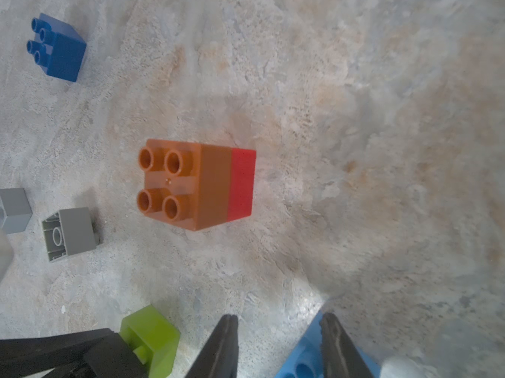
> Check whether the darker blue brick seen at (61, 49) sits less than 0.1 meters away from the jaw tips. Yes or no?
No
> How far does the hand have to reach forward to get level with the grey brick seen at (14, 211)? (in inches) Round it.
6 inches
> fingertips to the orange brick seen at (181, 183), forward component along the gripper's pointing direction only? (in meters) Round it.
0.03 meters
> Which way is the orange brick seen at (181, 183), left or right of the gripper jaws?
Left
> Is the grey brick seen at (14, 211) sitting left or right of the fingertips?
Left
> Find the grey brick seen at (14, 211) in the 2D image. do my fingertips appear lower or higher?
Lower
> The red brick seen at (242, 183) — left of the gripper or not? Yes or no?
Yes
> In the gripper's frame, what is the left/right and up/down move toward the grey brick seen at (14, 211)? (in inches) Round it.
Left by 10 inches, down by 2 inches
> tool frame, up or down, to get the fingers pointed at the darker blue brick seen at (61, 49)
Up
